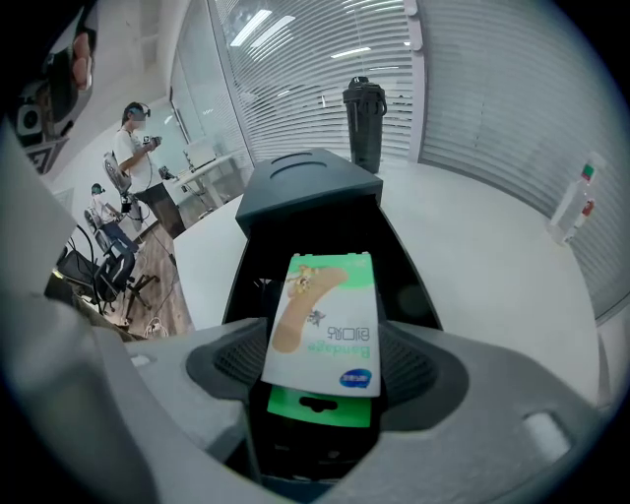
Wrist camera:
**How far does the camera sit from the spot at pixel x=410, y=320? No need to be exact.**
3 in

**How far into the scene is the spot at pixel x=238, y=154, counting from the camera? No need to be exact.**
43 in

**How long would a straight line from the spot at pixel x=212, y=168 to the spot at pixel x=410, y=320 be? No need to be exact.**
65 in

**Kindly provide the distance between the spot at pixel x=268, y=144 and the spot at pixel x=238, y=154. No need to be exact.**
20 in

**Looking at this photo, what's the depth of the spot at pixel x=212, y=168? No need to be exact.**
44 in

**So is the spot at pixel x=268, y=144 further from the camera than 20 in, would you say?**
yes

